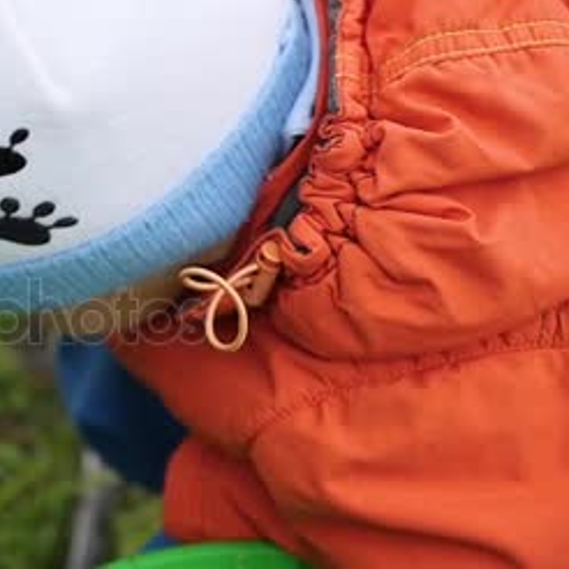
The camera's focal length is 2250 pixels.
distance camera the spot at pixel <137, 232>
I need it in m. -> Around 0.833 m
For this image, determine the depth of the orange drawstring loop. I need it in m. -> Around 0.842 m
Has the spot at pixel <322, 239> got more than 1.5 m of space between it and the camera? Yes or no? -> No
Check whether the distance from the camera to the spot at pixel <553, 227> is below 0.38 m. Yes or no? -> No
